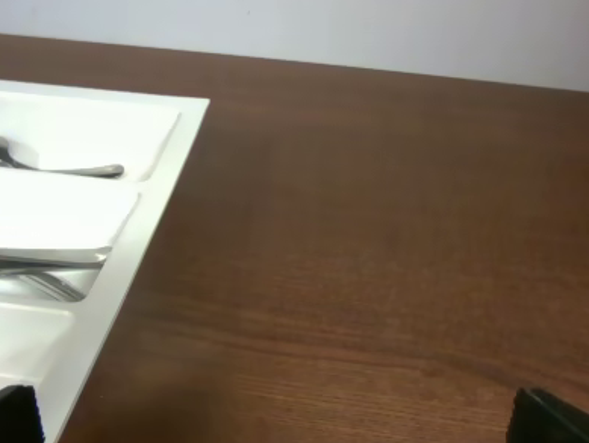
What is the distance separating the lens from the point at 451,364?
11.13 inches

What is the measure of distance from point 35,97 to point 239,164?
172mm

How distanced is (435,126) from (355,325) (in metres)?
0.275

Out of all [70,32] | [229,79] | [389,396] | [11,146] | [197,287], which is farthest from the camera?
[70,32]

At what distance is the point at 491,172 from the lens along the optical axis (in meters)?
0.445

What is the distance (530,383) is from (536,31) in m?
0.435

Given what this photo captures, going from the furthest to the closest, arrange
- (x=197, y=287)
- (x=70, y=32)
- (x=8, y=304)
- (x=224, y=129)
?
(x=70, y=32), (x=224, y=129), (x=197, y=287), (x=8, y=304)

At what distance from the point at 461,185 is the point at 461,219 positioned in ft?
0.154

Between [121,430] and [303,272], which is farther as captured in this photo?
[303,272]

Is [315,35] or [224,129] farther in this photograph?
[315,35]

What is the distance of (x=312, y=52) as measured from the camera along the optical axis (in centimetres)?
59.2

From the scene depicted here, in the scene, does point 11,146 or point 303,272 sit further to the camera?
point 11,146

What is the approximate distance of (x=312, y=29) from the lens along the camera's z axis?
57.5cm

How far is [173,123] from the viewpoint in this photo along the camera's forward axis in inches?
15.05

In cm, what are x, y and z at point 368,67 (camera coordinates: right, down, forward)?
(8.9, -18.5, 59.9)

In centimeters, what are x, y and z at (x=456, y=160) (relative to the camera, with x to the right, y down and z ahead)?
(14.6, -5.5, 45.4)

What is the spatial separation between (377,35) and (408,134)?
160 mm

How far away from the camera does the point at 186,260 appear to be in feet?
1.076

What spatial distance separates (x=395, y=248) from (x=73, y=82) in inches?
15.14

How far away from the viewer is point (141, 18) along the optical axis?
580 millimetres

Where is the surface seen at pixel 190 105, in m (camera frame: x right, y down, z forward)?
(-0.083, -0.092, 0.387)

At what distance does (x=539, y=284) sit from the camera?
1.115 ft

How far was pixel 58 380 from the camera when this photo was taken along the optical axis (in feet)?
0.638
